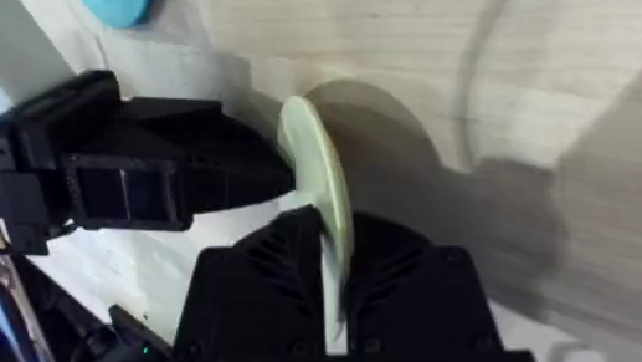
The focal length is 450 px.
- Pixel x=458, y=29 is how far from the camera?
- 0.169 m
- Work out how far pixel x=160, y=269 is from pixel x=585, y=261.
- 0.376 m
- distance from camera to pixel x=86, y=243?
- 0.562 m
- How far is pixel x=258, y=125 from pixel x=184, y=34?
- 0.075 m
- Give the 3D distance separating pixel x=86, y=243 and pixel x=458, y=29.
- 0.535 m
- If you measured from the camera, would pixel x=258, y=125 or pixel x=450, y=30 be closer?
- pixel x=450, y=30
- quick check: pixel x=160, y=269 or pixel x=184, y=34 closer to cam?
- pixel x=184, y=34
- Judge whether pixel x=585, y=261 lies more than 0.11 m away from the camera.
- yes
